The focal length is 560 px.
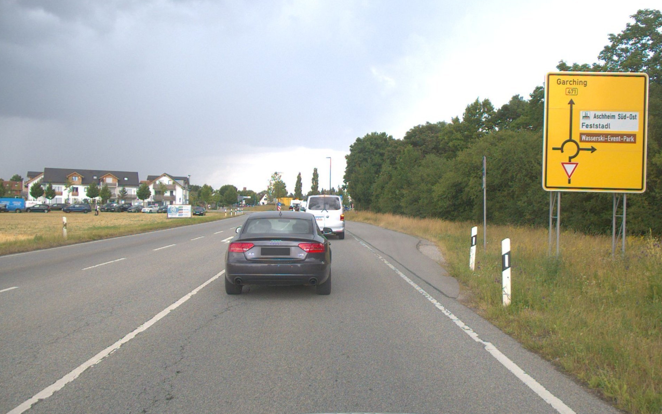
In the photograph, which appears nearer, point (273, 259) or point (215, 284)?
point (273, 259)

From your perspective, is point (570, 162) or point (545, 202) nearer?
point (570, 162)

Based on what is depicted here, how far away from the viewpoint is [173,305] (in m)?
8.60

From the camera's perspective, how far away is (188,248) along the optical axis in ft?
66.6

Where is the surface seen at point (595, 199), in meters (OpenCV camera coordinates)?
(11.59, -0.30, 24.60)

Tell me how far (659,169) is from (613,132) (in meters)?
9.88

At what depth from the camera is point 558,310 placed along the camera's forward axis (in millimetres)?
7666

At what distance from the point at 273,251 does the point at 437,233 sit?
24.7 meters

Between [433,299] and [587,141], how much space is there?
302 inches

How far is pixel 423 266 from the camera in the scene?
14.6 metres

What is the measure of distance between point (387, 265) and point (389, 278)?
8.51ft

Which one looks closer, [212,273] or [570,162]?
[212,273]

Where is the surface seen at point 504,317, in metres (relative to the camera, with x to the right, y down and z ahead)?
(2.41, 1.46, 7.82)

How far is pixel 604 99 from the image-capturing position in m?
14.4

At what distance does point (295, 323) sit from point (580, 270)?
8.14 meters

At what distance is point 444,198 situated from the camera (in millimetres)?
45224

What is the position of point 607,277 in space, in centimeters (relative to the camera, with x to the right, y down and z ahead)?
(564, 136, 1147)

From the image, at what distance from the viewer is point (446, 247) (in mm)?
21392

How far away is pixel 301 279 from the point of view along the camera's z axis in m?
8.77

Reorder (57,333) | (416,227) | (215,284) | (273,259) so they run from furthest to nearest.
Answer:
(416,227) → (215,284) → (273,259) → (57,333)

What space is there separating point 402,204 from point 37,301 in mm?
49070

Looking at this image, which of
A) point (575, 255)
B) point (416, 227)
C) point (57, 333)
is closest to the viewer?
point (57, 333)

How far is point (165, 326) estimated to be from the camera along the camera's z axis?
23.5ft
